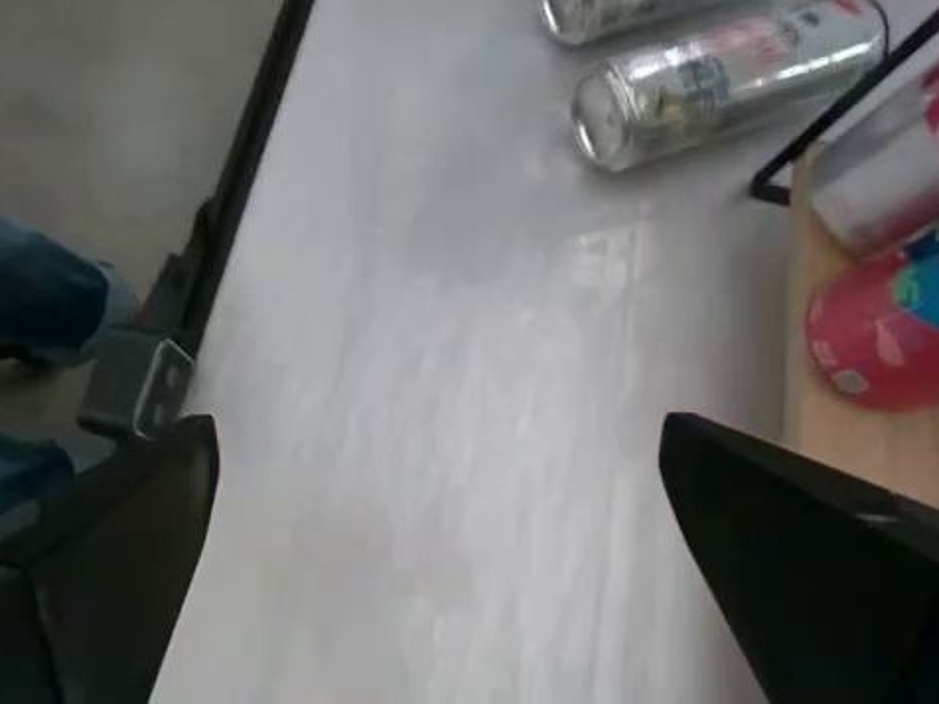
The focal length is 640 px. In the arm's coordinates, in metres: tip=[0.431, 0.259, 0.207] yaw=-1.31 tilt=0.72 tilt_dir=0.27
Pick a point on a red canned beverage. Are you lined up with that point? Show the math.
Red canned beverage: pixel (920, 158)
Where the gripper would land if lowered straight down: (405, 541)
Error right in the picture: about 0.197 m
Error up in the picture: about 0.134 m
Picture right, in the arm's axes = (cos(yaw), sin(yaw)) = (cos(-1.31), sin(-1.31)) = (0.258, -0.966)
Picture up, in the arm's axes = (-sin(yaw), cos(yaw)) = (0.966, 0.258)
Move = error right * picture right + error up * picture up = 0.197 * (0.258, -0.966) + 0.134 * (0.966, 0.258) = (0.180, -0.156) m
Goal = tip + move = (0.431, 0.259) + (0.180, -0.156) = (0.611, 0.103) m
Length of the move = sqrt(0.180^2 + (-0.156)^2) = 0.238 m
Lined up (within 0.02 m)? 0.238 >= 0.02, so no
